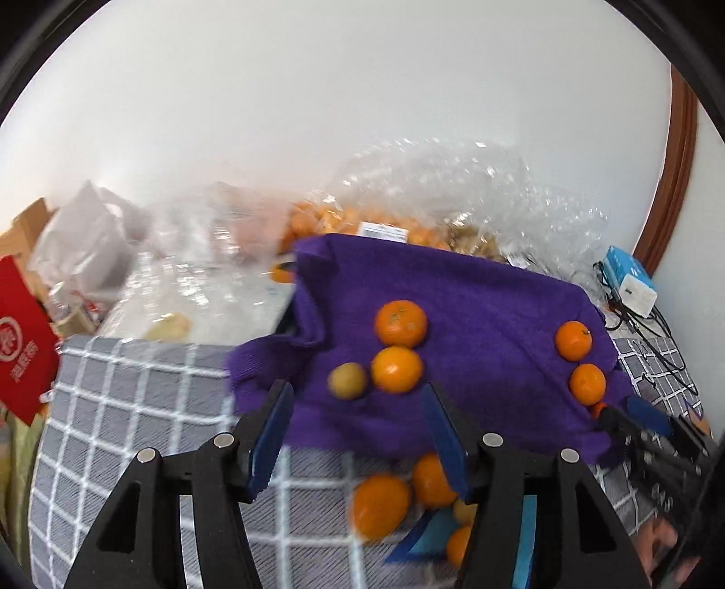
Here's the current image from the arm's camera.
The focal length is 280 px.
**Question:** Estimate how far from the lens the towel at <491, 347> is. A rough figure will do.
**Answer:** Around 0.23 meters.

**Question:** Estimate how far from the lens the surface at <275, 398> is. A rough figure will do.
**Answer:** Around 0.10 meters.

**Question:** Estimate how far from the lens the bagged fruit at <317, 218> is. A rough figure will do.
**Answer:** Around 0.33 meters.

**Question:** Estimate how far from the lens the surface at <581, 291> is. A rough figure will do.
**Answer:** Around 0.26 meters.

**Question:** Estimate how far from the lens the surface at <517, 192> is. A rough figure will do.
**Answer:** Around 0.33 meters.

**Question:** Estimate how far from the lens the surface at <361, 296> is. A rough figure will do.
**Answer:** Around 0.27 meters.

